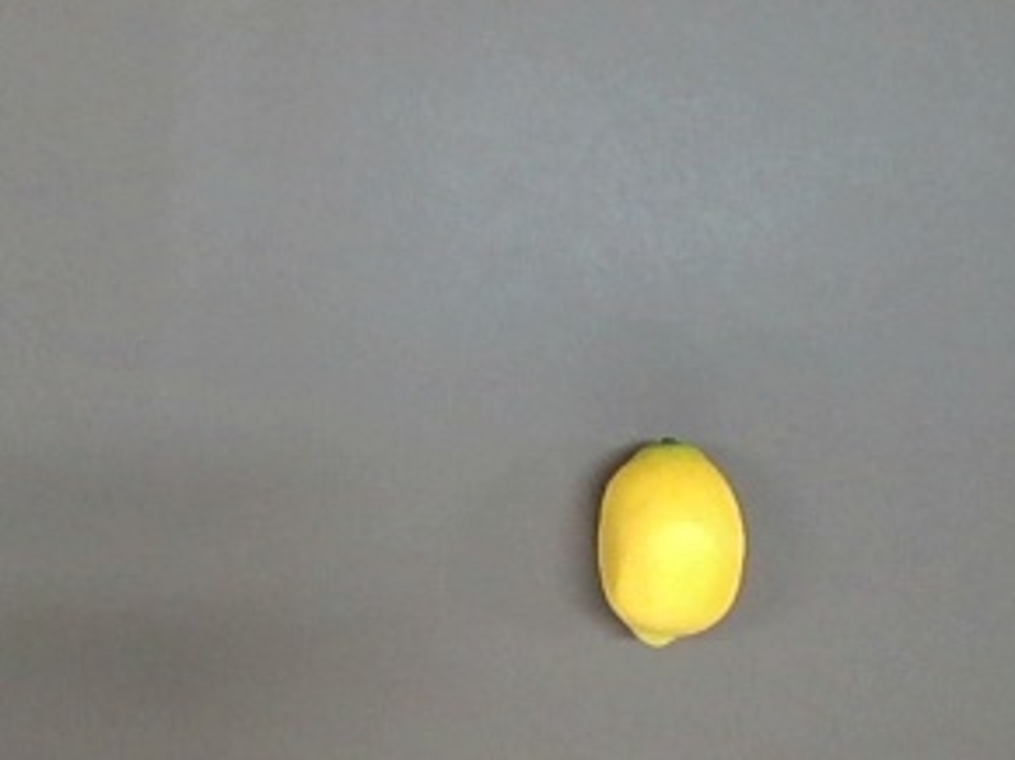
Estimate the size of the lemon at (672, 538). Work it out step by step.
True size ≈ 8.9 cm
Edge pixels: (672, 443), (672, 642)
Apparent size = 642 - 443 = 199 px
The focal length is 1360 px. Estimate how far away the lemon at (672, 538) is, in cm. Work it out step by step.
Distance from the camera = focal length · true size / apparent size = 1360 · 8.9 / 199 = 60.8 cm
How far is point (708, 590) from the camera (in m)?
0.595
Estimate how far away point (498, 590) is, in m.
0.644
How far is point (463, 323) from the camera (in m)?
0.636
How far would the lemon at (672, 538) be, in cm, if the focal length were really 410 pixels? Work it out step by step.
Distance from the camera = focal length · true size / apparent size = 410 · 8.9 / 199 = 18.3 cm
